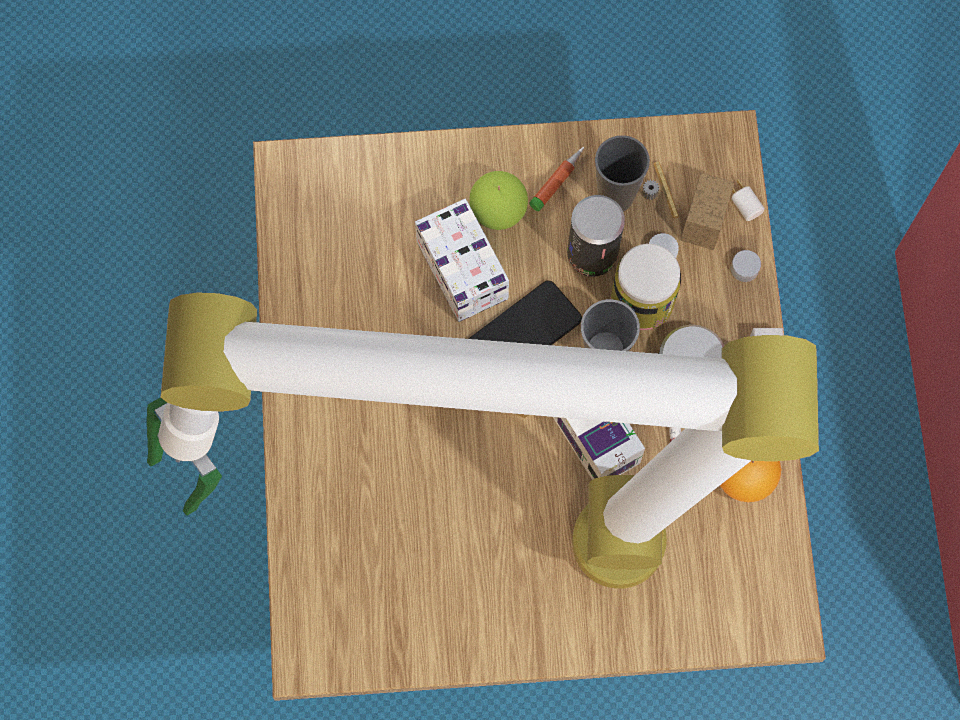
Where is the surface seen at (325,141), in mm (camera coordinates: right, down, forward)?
(-205, -290, 2443)

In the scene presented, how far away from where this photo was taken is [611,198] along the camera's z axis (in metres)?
2.359

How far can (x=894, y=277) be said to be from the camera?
303.1cm

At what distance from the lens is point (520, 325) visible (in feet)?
7.726

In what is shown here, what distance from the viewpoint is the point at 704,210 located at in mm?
2337

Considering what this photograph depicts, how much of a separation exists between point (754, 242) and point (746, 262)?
0.143ft

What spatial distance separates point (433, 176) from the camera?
7.964ft

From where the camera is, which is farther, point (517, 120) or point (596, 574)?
point (517, 120)

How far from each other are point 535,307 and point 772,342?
0.742m

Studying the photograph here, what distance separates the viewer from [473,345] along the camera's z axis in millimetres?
1722

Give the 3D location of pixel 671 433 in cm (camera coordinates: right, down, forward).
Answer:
(24.0, 9.2, 230.7)

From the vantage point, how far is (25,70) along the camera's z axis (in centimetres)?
314.5

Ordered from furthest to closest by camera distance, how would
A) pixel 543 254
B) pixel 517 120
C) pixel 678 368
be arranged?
pixel 517 120 → pixel 543 254 → pixel 678 368

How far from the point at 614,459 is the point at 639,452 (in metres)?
0.033

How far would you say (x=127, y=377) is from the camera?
9.762 ft

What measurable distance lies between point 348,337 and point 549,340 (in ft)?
2.085

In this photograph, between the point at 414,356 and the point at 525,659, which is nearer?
the point at 414,356
